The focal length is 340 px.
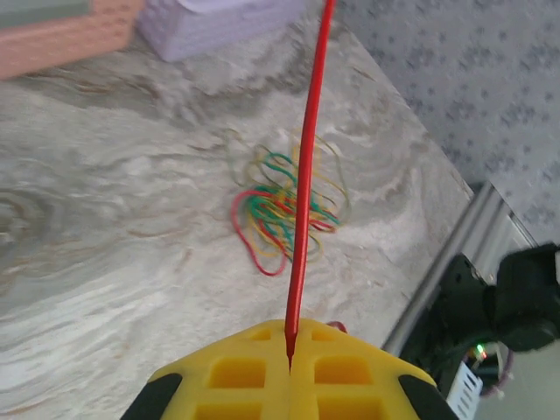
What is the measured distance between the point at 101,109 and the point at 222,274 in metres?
0.18

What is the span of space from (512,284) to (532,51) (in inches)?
14.73

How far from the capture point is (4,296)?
0.22 m

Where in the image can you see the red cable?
(304, 175)

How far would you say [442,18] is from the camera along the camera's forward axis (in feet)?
1.79

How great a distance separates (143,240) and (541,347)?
14.63 inches

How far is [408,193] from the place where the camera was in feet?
1.58

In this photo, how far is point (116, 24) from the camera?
296mm

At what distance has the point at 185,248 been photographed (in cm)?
29.4

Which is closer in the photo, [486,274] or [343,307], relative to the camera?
[343,307]

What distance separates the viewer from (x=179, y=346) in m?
0.26

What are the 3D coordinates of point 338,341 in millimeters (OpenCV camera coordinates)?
(12, 29, 76)

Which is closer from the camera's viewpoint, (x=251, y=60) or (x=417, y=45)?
(x=251, y=60)

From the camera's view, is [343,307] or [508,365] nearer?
[343,307]

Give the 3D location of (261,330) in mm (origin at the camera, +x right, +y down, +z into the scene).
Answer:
(-6, 29, 83)

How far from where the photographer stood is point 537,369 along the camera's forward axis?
0.49 metres

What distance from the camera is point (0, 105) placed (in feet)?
0.86
